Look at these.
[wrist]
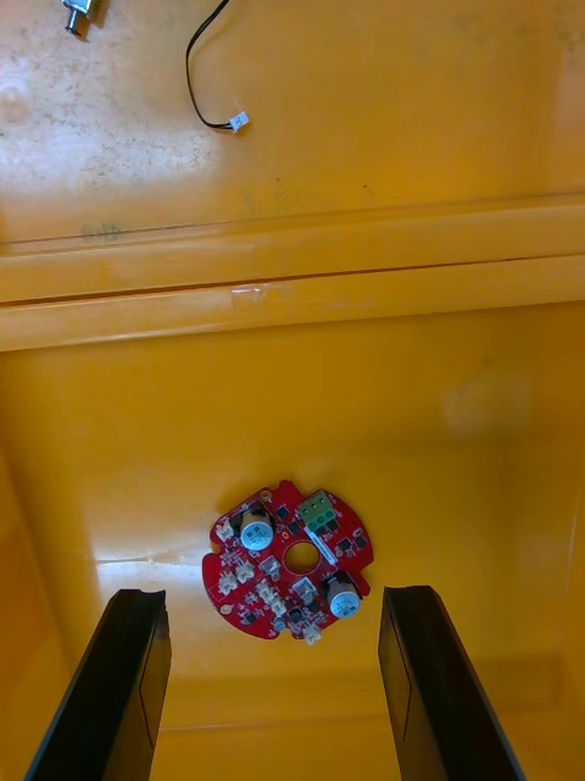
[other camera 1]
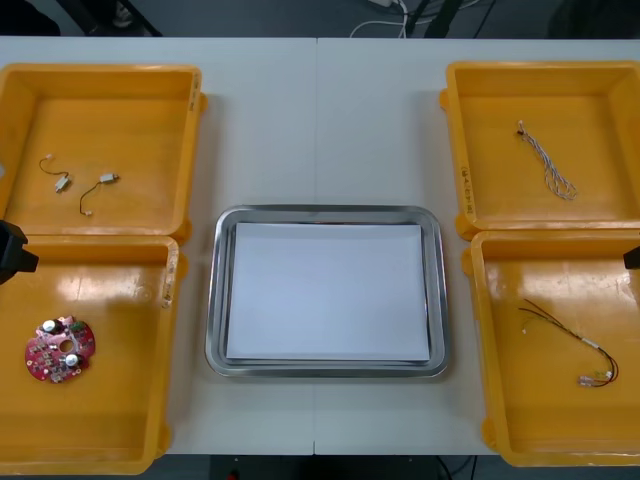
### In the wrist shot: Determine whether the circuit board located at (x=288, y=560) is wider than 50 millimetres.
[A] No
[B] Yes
[B]

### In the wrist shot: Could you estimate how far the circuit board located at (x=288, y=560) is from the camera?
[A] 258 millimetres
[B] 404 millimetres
[A]

